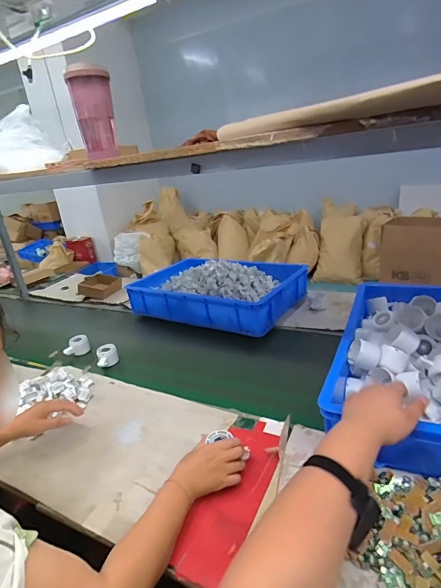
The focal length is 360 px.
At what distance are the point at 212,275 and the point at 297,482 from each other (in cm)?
98.7

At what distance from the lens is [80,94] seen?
775 millimetres

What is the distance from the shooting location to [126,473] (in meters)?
0.71

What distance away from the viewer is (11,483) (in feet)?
2.42

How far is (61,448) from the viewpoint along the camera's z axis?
0.82 meters

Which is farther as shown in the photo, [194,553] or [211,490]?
[211,490]

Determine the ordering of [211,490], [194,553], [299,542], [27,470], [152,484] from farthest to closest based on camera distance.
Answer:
[27,470], [152,484], [211,490], [194,553], [299,542]

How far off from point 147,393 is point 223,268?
60.7 cm

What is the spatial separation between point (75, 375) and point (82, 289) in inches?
28.00

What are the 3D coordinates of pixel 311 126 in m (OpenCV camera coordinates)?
(0.129, -0.239, 0.513)

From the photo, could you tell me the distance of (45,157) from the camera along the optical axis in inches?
37.49

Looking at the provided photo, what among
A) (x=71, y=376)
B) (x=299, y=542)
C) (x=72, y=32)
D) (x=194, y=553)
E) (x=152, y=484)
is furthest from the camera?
(x=72, y=32)

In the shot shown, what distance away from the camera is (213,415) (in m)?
0.83

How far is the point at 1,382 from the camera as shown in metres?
0.51

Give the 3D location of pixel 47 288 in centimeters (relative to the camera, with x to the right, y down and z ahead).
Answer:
(-92.4, -3.1, 192.2)

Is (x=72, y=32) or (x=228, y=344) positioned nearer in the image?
(x=228, y=344)

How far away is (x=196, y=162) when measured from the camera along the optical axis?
0.64m

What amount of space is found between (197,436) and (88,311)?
0.95 metres

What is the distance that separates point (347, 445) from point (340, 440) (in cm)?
1.3

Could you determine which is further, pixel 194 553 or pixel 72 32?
pixel 72 32

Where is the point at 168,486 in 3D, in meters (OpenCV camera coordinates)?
(-0.086, 0.318, 0.595)

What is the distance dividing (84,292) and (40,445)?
941 mm

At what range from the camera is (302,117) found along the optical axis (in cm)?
50.4
